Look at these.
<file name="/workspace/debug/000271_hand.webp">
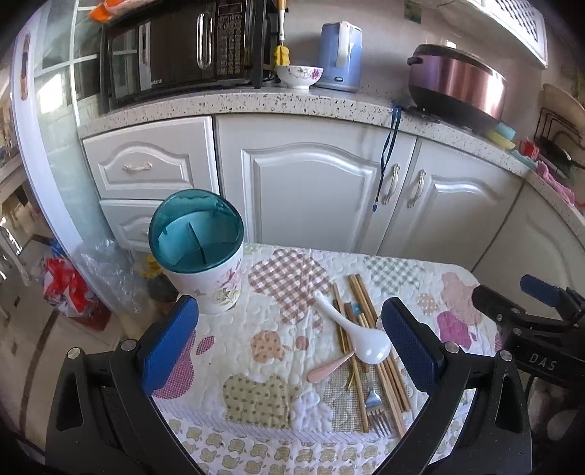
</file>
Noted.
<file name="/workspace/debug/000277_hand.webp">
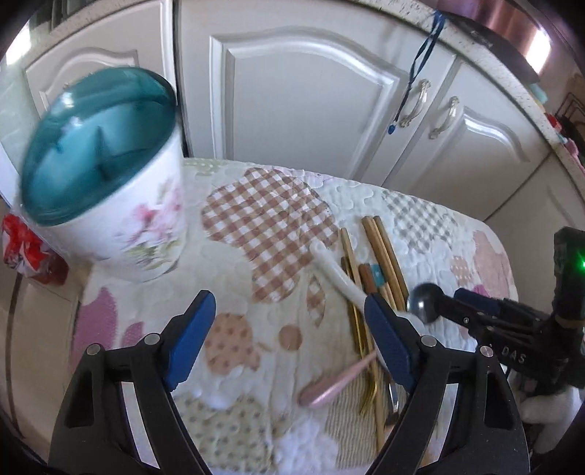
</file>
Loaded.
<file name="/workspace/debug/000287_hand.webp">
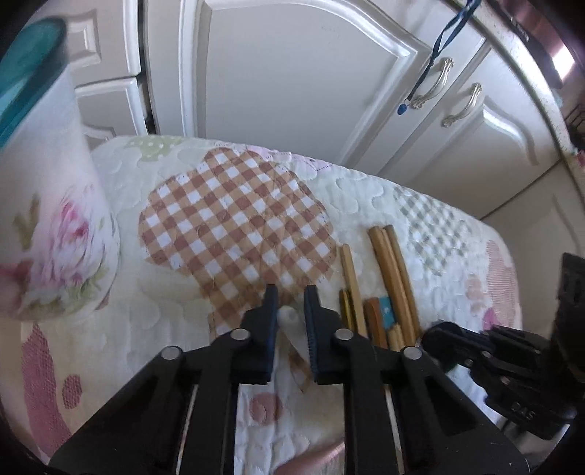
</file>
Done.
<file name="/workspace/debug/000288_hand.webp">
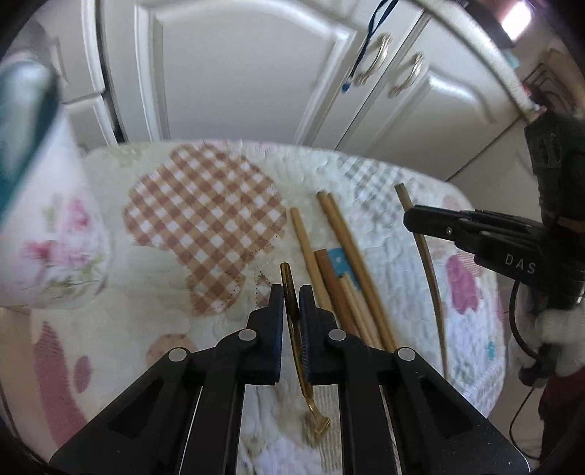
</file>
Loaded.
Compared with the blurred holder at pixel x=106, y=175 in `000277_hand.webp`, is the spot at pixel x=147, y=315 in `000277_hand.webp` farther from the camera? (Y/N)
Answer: Y.
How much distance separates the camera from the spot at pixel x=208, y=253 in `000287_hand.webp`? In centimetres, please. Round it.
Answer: I'd say 13 centimeters.
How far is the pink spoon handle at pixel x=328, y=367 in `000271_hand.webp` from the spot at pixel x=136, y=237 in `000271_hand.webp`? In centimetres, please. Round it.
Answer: They're about 70 centimeters apart.
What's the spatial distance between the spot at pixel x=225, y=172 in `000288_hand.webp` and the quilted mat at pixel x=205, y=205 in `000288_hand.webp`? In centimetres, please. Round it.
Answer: Around 4 centimeters, point to point.
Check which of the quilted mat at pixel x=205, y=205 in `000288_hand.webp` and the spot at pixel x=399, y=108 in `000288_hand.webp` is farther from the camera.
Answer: That's the spot at pixel x=399, y=108 in `000288_hand.webp`.
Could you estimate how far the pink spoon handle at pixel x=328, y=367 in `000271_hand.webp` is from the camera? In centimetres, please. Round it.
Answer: Maybe 25 centimeters.
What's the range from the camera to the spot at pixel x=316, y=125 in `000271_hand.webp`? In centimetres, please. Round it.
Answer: Close to 41 centimeters.
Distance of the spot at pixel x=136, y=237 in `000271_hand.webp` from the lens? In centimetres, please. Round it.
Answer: The spot at pixel x=136, y=237 in `000271_hand.webp` sits about 63 centimeters away.
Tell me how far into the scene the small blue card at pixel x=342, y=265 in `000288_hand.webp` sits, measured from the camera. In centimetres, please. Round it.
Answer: Its depth is about 18 centimeters.
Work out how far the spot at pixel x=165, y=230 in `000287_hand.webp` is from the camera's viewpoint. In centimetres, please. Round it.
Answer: Close to 13 centimeters.
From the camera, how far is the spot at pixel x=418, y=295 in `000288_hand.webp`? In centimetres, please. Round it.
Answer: 19 centimeters, roughly.
